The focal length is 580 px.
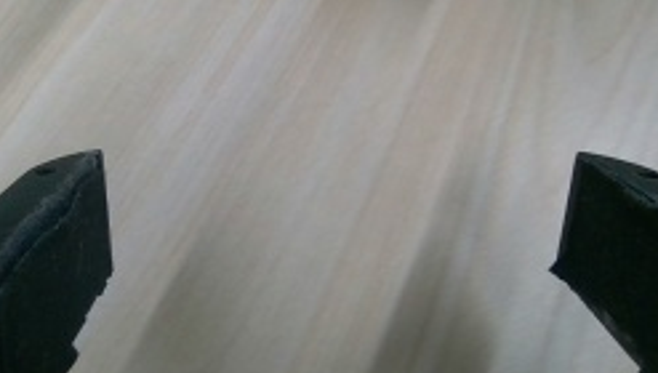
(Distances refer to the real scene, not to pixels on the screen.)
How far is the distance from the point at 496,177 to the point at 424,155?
0.017m

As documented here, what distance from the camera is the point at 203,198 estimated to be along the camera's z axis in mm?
130

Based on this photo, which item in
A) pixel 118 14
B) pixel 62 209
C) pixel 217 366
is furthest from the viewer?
pixel 118 14

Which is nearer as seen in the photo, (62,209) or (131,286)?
(62,209)

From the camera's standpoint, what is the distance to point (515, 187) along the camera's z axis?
137mm

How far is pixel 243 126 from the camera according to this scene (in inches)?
5.39

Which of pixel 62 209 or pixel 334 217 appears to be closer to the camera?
pixel 62 209

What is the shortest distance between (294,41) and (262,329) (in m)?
0.071

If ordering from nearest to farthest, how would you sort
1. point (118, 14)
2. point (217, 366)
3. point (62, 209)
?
point (62, 209)
point (217, 366)
point (118, 14)

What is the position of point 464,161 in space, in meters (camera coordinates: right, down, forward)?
(0.032, -0.006, 0.139)

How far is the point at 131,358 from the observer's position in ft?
0.385

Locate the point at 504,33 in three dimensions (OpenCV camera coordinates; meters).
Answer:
(0.046, -0.040, 0.152)

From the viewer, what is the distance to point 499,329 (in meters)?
0.126

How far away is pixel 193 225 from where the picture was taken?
0.128 meters

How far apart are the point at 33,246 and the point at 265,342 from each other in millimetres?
63

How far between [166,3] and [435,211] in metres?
0.086

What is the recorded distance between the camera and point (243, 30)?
0.478 feet

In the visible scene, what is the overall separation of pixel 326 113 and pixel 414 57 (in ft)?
0.092

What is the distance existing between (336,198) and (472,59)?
0.170 feet

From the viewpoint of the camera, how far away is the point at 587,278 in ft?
0.306

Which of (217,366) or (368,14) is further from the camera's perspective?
(368,14)

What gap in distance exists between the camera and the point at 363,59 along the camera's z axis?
0.479 ft

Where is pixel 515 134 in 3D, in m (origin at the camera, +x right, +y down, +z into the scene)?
(0.044, -0.013, 0.142)
